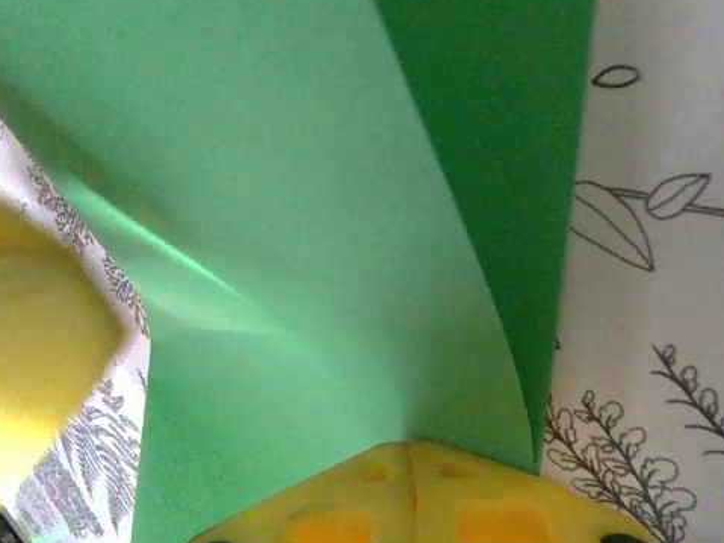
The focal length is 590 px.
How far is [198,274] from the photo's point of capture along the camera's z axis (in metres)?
0.114

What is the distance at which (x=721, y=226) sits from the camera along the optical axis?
0.050 meters

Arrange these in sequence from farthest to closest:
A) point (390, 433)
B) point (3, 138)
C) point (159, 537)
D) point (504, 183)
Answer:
1. point (159, 537)
2. point (3, 138)
3. point (390, 433)
4. point (504, 183)

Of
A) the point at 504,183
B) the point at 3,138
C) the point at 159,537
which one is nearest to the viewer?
the point at 504,183

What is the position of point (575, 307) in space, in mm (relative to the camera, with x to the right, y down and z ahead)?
(24, 4, 64)

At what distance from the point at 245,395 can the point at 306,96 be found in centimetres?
6.9

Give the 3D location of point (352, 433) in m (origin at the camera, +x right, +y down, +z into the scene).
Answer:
(-0.001, 0.027, 0.101)

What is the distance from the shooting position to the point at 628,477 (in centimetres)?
6.8

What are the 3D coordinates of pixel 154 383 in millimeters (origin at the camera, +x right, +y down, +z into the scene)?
(-51, 28, 152)

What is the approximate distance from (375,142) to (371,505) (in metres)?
0.043

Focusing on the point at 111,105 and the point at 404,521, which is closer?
the point at 404,521

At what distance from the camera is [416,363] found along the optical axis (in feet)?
0.271

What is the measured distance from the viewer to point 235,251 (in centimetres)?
10.2

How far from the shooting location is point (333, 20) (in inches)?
2.61

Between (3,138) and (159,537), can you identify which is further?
(159,537)

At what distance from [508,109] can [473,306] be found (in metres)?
0.025

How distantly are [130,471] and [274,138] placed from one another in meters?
0.155

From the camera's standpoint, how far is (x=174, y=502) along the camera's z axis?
172 millimetres

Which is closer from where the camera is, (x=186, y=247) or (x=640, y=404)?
(x=640, y=404)

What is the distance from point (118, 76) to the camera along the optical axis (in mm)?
103

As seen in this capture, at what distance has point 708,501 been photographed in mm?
62

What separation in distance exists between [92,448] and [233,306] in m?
0.140

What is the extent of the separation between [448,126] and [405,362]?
0.116ft
